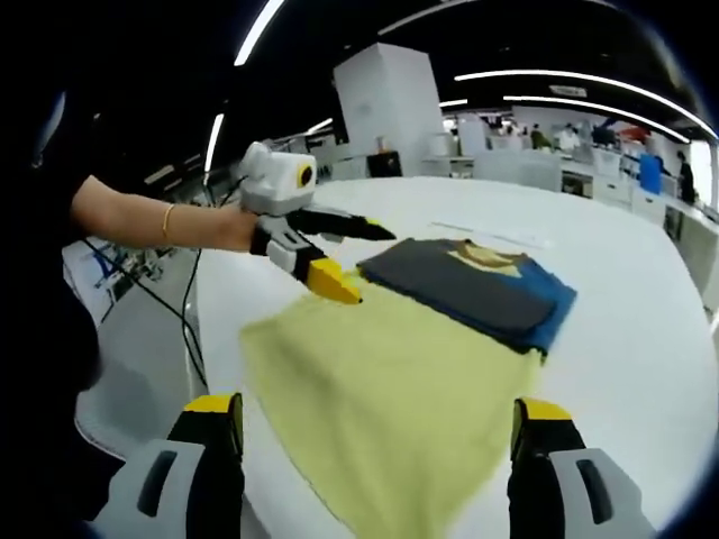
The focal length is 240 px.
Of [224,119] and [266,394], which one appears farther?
[224,119]

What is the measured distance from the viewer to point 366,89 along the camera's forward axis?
89.06 inches

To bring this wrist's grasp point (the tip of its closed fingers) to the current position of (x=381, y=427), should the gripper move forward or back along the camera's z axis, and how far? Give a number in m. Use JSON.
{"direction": "forward", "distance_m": 0.056}

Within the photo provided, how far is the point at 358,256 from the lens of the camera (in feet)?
1.578

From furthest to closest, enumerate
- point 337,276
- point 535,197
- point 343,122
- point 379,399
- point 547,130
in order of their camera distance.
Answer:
point 547,130, point 343,122, point 535,197, point 379,399, point 337,276

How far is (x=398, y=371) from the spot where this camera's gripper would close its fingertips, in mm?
110

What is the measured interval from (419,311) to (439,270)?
10.0 centimetres

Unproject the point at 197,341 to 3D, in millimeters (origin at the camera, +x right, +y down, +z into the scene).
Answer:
(-325, 98, 347)

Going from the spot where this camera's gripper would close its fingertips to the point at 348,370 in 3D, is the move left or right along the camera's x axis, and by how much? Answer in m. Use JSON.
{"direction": "left", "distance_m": 0.037}

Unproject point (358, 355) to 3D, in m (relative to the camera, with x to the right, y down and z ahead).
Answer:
(-0.015, 0.074, 0.261)

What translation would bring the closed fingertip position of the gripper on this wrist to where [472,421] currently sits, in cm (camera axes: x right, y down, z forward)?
(7.4, 5.8, 4.0)

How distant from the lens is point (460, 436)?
16.0cm

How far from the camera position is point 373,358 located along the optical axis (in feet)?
0.830

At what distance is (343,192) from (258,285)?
923 mm

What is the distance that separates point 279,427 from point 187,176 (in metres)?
5.933

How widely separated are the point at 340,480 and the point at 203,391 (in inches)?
9.26

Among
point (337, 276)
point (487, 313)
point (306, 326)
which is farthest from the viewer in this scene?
point (306, 326)

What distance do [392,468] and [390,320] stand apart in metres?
0.182

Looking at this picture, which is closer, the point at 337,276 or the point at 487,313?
the point at 337,276

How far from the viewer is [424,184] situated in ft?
3.358

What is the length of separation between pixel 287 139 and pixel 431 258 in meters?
5.383

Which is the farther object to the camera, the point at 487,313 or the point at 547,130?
the point at 547,130

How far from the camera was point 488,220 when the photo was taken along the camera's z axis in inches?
20.59

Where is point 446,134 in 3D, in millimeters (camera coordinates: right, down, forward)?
(817, -1714, 2141)

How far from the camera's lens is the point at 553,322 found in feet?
0.713

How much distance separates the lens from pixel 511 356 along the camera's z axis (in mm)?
211

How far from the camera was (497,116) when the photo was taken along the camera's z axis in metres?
3.239
